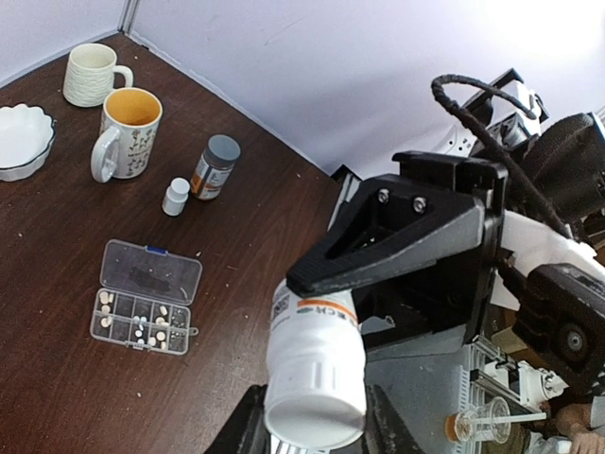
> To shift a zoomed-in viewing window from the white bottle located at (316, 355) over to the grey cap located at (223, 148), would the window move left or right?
left
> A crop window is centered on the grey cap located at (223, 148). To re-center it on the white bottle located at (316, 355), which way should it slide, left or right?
right
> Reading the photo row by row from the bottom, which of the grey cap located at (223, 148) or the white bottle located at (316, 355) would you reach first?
the white bottle
